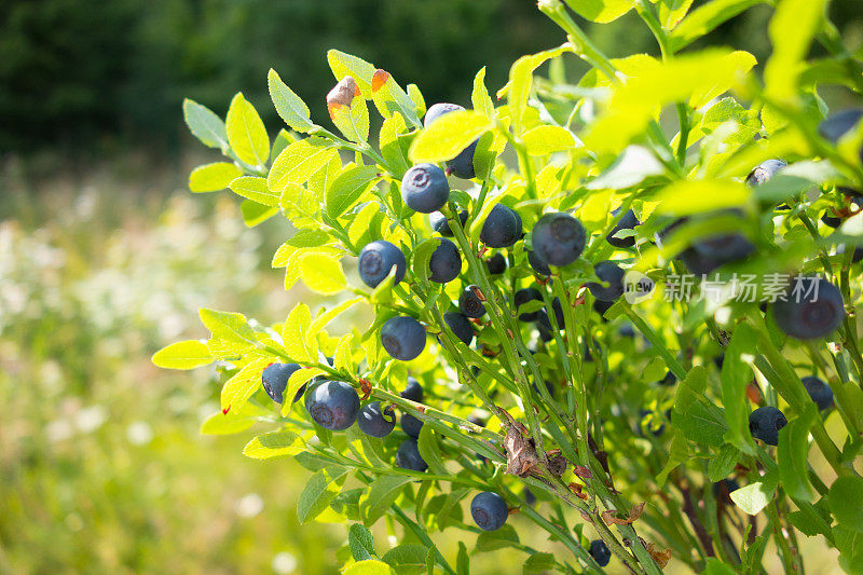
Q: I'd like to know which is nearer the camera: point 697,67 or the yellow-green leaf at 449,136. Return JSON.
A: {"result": "point 697,67"}
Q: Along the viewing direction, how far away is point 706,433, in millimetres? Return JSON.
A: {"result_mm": 133}
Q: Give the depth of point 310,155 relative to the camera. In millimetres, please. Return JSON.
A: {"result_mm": 133}
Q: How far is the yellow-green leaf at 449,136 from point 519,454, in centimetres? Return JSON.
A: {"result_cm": 5.0}
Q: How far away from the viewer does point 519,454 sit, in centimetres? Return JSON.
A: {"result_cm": 13.0}
